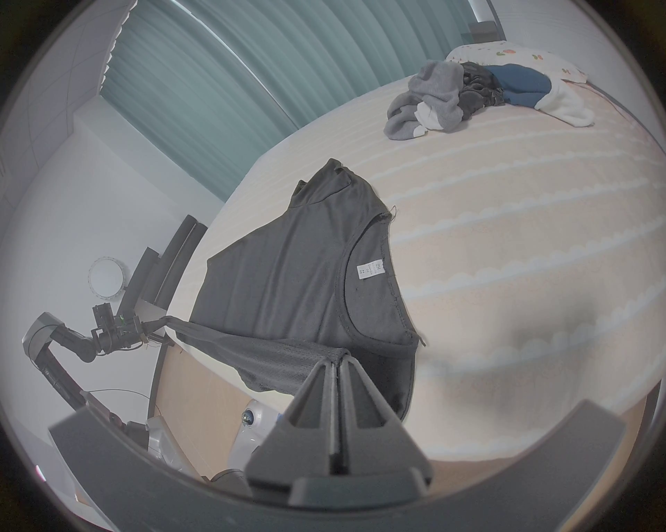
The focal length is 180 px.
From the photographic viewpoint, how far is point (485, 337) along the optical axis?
12.0cm

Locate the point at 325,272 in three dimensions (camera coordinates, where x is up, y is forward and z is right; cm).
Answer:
(-0.9, 25.4, -1.1)

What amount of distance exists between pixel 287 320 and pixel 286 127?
177.7 centimetres

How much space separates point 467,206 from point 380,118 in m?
0.477

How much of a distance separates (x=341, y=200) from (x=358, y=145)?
8.99 inches

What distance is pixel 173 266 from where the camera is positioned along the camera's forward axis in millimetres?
1704

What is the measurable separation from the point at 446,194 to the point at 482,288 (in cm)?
14.1

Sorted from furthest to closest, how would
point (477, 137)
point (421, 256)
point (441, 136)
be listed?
1. point (441, 136)
2. point (477, 137)
3. point (421, 256)

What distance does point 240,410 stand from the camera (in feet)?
2.367

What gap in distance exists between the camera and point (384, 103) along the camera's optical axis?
54.1cm

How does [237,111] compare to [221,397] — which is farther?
[237,111]

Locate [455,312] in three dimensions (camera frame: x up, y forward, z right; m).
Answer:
(-0.043, 0.146, 0.114)

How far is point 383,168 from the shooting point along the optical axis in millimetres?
314

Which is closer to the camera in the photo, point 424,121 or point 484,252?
point 484,252

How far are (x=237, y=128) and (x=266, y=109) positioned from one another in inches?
16.19

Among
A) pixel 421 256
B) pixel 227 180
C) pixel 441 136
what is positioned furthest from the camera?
pixel 227 180

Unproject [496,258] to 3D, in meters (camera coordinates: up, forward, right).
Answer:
(0.007, 0.143, 0.166)

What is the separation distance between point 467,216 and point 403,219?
0.273 ft

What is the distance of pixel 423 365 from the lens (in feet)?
0.453

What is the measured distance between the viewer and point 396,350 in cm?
15.2

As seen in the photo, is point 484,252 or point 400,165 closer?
point 484,252

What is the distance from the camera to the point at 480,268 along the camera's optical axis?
0.149m

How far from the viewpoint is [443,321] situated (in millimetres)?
148
